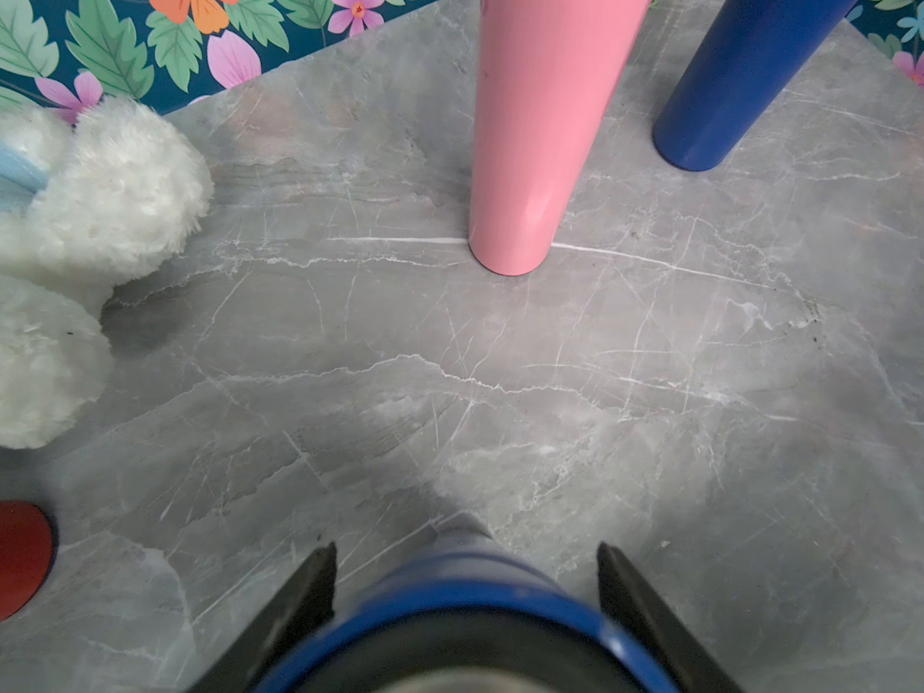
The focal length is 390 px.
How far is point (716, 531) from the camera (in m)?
0.247
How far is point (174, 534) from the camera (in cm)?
23.6
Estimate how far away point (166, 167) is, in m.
0.214
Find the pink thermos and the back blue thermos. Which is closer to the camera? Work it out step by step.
Pink thermos: at (525, 149), depth ≈ 17.7 cm
Back blue thermos: at (724, 84), depth ≈ 26.3 cm
Comparison: 17.7 < 26.3
Closer to the camera: pink thermos
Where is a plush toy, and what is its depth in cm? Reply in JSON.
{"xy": [58, 239], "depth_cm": 20.8}
